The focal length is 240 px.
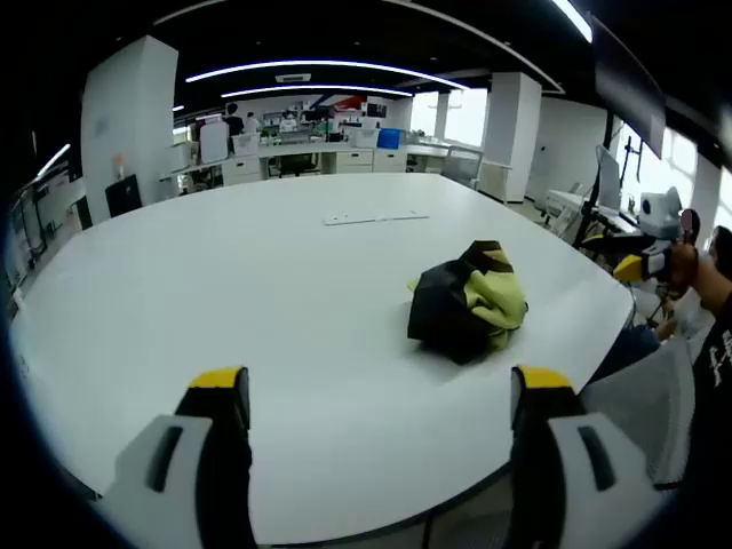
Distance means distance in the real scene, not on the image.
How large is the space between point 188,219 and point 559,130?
577.4 centimetres

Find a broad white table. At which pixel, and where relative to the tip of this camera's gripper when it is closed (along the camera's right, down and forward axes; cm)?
(229, 297), offset (-23.5, -0.5, 21.2)

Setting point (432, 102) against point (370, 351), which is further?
point (432, 102)

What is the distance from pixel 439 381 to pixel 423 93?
822.1 centimetres

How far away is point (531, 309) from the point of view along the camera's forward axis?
1.181 feet

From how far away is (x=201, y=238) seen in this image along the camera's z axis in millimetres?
497

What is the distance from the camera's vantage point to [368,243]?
20.24 inches

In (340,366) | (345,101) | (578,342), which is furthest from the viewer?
(345,101)

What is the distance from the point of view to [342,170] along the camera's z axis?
2.36 metres

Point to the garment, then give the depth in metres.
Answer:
(467,303), 0.274 metres

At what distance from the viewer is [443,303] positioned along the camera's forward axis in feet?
0.88

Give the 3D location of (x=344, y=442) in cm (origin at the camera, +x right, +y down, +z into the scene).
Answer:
(-3.0, 16.3, 18.4)

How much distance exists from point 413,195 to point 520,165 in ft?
13.93

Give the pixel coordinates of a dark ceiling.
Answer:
(343, 29)

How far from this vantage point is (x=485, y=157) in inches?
164.11

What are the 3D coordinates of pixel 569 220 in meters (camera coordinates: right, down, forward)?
(1.957, -0.502, 1.842)

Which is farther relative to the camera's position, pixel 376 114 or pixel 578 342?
pixel 376 114

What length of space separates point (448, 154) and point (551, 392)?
3.03 m

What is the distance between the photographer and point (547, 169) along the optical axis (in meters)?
3.85

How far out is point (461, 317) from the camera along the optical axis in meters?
0.27
